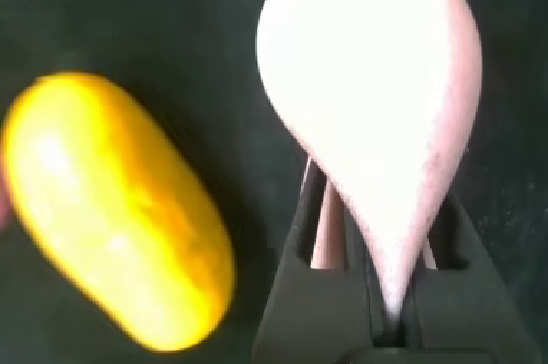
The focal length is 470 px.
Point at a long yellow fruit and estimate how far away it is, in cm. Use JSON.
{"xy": [114, 211], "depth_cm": 15.9}
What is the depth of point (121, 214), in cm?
16.0
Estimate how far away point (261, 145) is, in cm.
19.5
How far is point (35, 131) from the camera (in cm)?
15.5
